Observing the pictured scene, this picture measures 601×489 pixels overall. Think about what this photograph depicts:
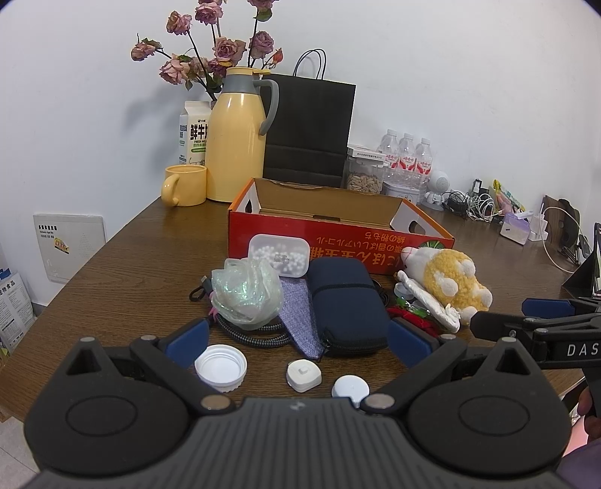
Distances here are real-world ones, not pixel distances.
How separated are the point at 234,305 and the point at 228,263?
3.9cm

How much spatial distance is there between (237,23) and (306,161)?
508 mm

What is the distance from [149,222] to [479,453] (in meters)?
0.547

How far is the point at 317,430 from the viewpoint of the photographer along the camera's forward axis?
5.0cm

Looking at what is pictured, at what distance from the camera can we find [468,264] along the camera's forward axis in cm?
27.2

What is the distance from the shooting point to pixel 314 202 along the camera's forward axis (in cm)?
58.3

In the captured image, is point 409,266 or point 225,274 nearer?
point 225,274

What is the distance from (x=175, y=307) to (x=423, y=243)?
1.105 feet

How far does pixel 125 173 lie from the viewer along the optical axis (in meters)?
0.801

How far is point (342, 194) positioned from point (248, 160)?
220mm

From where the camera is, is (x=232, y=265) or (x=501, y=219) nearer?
(x=232, y=265)

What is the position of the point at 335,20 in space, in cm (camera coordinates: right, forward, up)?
(11.7, 65.0, 71.9)

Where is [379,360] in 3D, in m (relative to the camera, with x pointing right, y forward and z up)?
(0.079, 0.248, -0.104)

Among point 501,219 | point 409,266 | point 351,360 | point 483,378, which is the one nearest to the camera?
point 483,378

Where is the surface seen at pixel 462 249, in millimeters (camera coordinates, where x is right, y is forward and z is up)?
(372, 557, 4)

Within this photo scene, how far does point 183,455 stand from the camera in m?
0.040

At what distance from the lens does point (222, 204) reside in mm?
605

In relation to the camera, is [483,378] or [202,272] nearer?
[483,378]

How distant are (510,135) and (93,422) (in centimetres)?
130.3

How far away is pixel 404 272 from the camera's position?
32.3 cm

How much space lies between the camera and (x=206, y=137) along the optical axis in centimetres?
58.3

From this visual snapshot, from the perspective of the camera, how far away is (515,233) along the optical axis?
2.270 feet

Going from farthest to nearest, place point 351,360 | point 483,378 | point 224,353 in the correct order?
1. point 351,360
2. point 224,353
3. point 483,378
